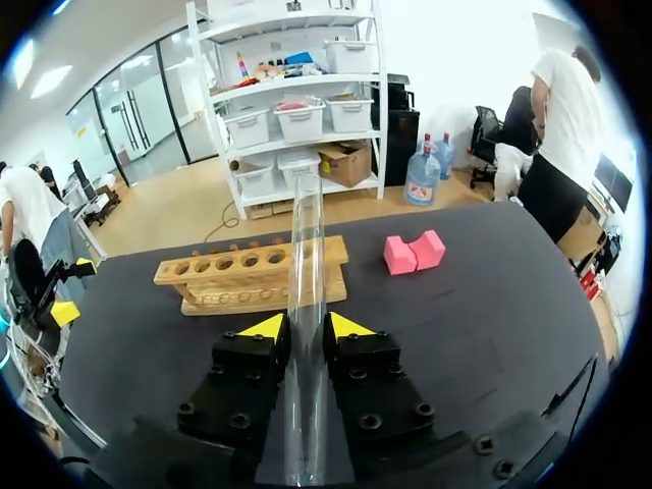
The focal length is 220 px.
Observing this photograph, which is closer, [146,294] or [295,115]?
[146,294]

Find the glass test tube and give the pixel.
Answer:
[307, 307]

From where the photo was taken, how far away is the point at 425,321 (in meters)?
0.234

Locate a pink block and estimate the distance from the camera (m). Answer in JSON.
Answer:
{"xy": [413, 252], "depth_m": 0.296}

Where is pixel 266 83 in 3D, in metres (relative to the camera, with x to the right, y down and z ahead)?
(-0.280, -0.927, 1.029)

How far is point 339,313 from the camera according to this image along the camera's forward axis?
26.1 cm

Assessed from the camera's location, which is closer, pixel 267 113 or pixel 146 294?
pixel 146 294

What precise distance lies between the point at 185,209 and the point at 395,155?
2093mm

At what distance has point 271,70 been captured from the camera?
1.059 meters

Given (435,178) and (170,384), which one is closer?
(170,384)

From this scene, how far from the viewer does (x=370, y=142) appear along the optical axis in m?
1.565

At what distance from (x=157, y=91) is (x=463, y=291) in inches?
153.12

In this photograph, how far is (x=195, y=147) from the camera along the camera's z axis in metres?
2.867

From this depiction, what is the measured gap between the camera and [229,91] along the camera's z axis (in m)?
1.024

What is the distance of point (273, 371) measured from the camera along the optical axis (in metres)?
0.068

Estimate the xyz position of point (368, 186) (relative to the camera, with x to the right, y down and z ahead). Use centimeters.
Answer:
(43.4, -39.8, 162.9)

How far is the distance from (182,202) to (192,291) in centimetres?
226.1

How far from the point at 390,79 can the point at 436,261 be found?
5.742 ft

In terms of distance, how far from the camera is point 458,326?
218mm
